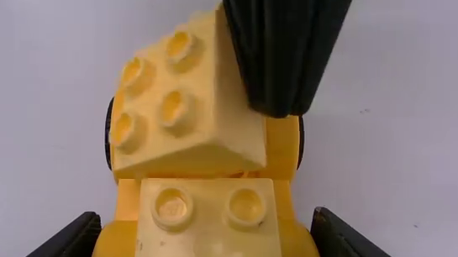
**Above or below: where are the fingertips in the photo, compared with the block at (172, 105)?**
below

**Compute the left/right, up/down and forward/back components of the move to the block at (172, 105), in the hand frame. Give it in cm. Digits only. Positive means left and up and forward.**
(0.7, 4.3, -0.7)

